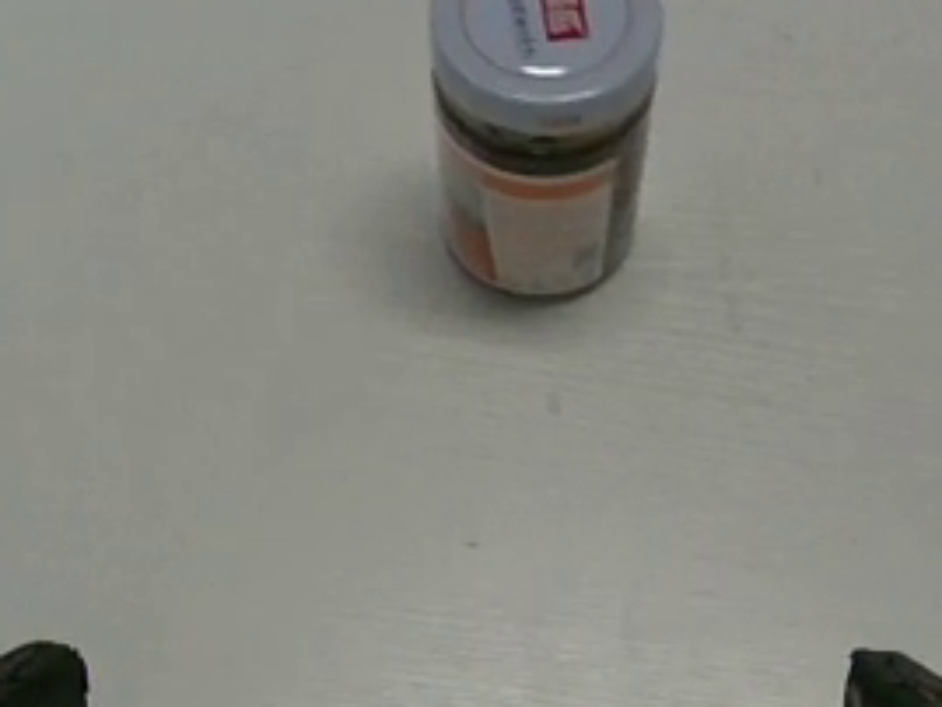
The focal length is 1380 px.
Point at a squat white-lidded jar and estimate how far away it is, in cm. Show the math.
Pixel: (544, 12)
Edge pixels: (439, 112), (646, 112)
Span in pixels = 646 − 439 = 207 px
True span ≈ 5.5 cm
Distance = focal length × true span ÷ span in pixels = 1380 × 5.5 ÷ 207 = 36.7 cm
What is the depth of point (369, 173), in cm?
45.3
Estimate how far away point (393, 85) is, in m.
0.467
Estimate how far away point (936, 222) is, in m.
0.447
